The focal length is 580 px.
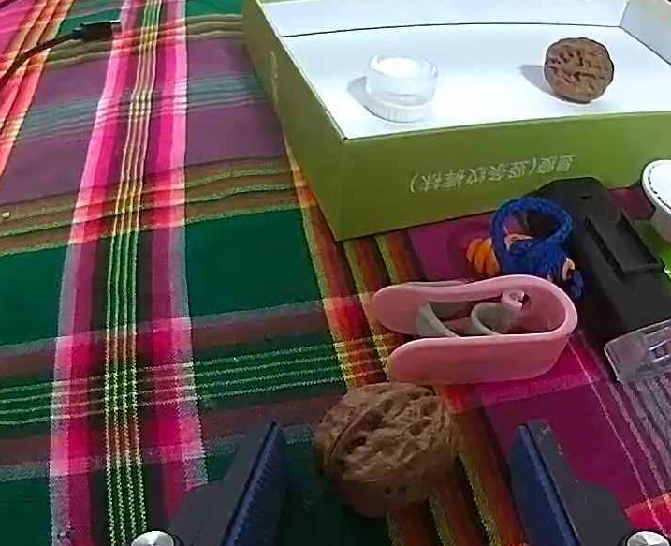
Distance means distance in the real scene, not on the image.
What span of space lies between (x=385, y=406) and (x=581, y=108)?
189 mm

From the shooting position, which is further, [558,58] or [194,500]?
[558,58]

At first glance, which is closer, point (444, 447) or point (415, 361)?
point (444, 447)

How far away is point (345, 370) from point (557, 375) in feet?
0.183

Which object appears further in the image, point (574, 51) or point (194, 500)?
point (574, 51)

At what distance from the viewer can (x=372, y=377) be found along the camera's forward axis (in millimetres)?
142

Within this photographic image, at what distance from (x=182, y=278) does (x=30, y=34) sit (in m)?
0.227

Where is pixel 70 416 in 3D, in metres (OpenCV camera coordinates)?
(-0.067, 0.035, 0.131)

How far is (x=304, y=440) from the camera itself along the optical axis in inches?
5.10

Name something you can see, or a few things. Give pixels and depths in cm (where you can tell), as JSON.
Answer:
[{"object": "brown walnut", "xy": [390, 458], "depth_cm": 10.5}, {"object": "pink clip", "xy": [474, 327], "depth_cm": 13.8}, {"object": "clear little jar", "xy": [401, 85]}, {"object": "green box", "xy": [493, 186], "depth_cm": 17.2}]

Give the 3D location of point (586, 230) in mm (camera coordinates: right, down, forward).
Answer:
(73, -13, 156)

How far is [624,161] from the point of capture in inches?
7.23

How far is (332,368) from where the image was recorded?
14.3 centimetres

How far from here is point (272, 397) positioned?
138mm

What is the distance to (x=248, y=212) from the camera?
0.180 m

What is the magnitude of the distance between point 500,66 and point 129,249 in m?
0.188

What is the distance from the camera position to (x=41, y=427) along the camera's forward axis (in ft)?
0.420

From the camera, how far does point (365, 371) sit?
14.3cm
